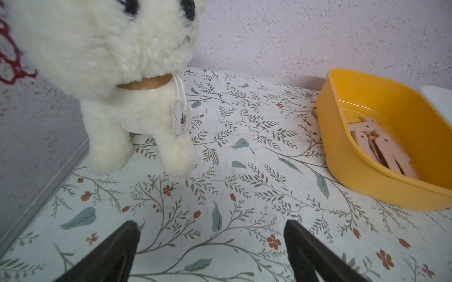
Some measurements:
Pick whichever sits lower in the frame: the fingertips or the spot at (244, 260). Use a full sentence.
The spot at (244, 260) is lower in the frame.

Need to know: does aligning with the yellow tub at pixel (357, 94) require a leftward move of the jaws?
nope

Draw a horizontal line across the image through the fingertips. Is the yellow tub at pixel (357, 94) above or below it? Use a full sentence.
The yellow tub at pixel (357, 94) appears above the fingertips in the image.

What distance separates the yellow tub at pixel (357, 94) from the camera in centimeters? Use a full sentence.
The yellow tub at pixel (357, 94) has a depth from the camera of 33.4 cm.

